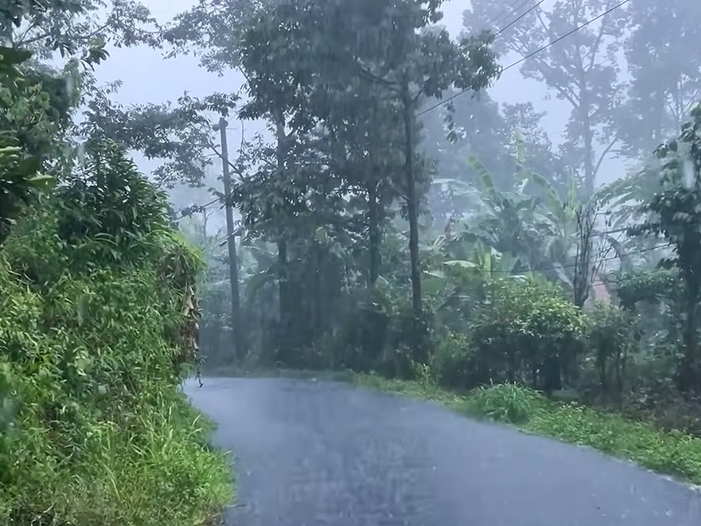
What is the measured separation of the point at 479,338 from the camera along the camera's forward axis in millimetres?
14929

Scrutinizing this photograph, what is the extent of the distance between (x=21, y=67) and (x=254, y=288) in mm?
13435

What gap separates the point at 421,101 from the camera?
739 inches

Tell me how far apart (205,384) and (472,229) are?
6691 millimetres

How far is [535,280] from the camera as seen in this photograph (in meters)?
16.1

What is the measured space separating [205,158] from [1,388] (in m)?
17.7

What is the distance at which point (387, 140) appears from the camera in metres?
18.7

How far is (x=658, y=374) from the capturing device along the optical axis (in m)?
12.7

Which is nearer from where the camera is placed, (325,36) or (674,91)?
(325,36)

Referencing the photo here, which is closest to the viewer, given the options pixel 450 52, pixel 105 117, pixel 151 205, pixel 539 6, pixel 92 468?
pixel 92 468

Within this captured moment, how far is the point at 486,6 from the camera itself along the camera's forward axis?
92.8 feet

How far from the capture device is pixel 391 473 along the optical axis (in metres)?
7.69

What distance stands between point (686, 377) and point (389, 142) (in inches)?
328

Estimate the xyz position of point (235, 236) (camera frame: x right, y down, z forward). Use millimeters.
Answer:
(-2746, -635, 22829)

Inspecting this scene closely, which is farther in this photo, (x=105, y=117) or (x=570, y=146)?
(x=570, y=146)

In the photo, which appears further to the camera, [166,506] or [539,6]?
[539,6]

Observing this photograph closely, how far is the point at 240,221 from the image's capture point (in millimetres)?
21056

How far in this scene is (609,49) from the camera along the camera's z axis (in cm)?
2740

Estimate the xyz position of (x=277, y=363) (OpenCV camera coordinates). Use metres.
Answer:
(-1.65, 2.27, 21.63)

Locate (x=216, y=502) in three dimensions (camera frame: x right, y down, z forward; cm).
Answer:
(-90, 161, 642)

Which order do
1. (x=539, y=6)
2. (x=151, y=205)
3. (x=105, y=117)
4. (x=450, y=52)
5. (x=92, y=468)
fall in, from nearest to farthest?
(x=92, y=468)
(x=151, y=205)
(x=450, y=52)
(x=105, y=117)
(x=539, y=6)

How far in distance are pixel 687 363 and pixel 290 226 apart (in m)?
9.57

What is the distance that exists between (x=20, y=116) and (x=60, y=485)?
4004 mm
